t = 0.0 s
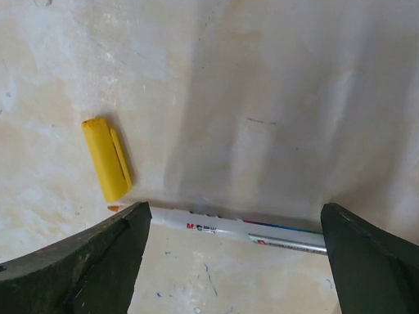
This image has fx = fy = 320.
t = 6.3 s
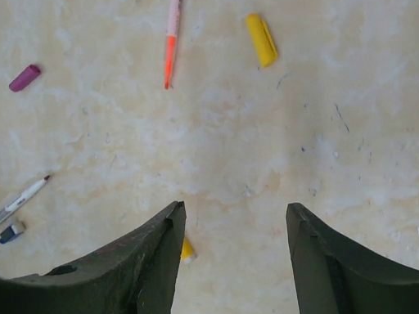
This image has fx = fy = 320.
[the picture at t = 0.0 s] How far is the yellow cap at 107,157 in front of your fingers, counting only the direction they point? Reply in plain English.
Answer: The forward distance from the fingertips along the gripper's pointing direction to the yellow cap at 107,157 is 20 millimeters.
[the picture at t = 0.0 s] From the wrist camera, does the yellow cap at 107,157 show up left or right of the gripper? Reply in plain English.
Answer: The yellow cap at 107,157 is positioned to the gripper's left.
